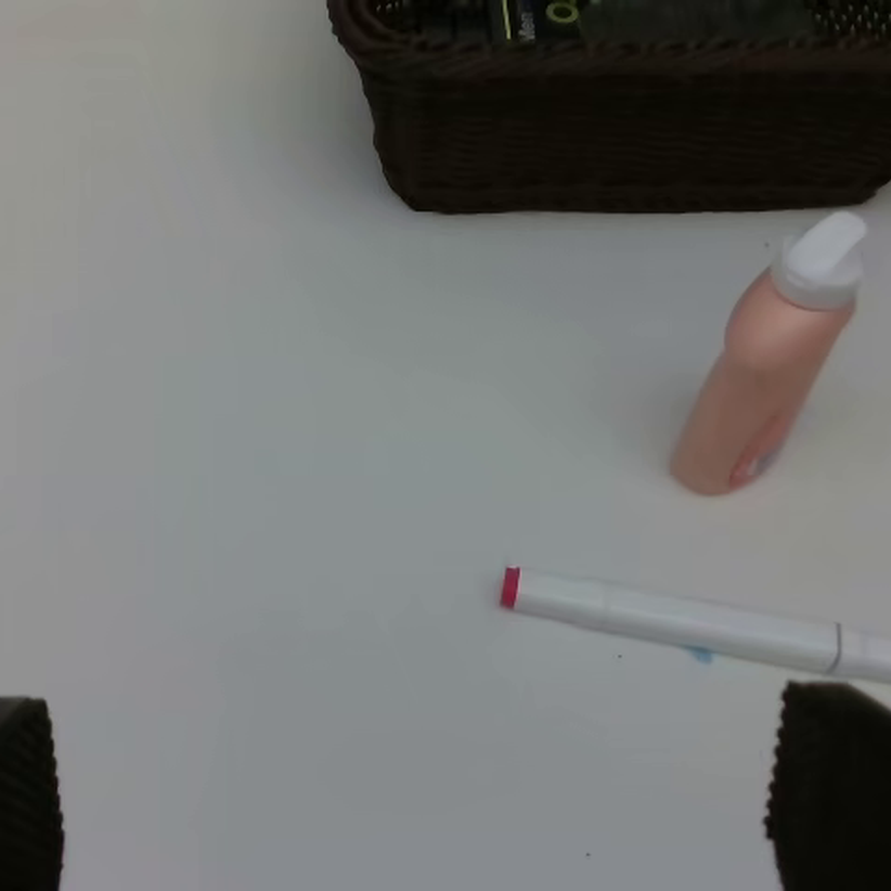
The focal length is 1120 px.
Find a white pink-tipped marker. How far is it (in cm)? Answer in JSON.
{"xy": [717, 626], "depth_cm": 40.8}
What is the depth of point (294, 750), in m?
0.382
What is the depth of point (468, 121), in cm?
47.0
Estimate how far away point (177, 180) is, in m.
0.537
